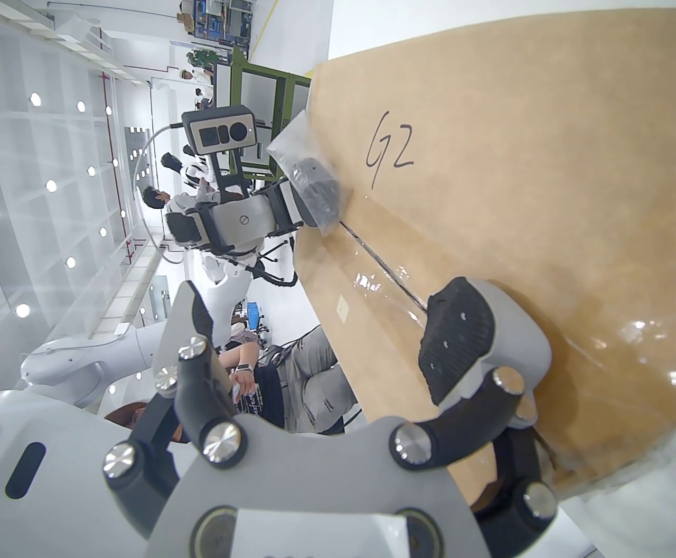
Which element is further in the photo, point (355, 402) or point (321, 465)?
point (355, 402)

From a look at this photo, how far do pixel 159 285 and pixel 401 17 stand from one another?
7.538 m

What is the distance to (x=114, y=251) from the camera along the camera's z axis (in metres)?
6.368

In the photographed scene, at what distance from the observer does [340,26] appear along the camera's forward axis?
0.487m

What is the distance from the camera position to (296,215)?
0.798 feet

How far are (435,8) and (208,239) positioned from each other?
38.8cm

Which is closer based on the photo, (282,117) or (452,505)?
(452,505)

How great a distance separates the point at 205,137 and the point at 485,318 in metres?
0.278

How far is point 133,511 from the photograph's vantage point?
5.4cm

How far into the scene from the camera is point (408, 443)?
55 millimetres

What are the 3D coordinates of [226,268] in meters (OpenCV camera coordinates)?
(-0.146, -0.004, 0.364)

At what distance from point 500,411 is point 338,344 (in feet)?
0.647

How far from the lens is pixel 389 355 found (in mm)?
164

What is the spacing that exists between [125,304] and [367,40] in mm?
7937

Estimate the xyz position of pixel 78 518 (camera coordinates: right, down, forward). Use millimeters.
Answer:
(-288, 286, 251)

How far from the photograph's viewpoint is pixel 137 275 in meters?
6.399

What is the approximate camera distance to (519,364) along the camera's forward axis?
0.069m

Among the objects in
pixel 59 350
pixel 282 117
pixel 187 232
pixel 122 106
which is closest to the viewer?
pixel 187 232

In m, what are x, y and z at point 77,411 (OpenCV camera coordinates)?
(-0.387, 0.217, 0.364)

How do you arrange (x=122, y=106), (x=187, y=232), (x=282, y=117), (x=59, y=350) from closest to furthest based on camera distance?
(x=187, y=232), (x=59, y=350), (x=282, y=117), (x=122, y=106)

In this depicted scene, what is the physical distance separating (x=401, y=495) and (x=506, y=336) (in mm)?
50

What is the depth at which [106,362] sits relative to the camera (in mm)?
458

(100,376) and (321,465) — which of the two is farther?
(100,376)
